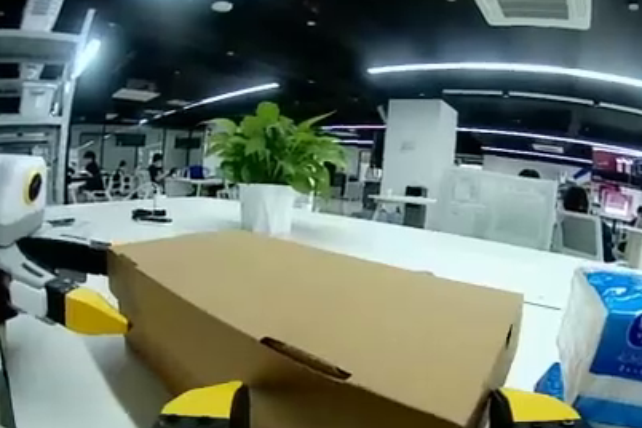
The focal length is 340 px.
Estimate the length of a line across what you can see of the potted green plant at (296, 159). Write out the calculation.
Physical size ~ 27.4 cm
Opposite edges: (237, 181), (338, 144)
Size in the image = sqrt((338 - 237)**2 + (181 - 144)**2) = 108 px
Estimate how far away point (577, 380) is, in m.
0.107
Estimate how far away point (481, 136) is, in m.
5.468
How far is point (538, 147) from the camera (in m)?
4.945
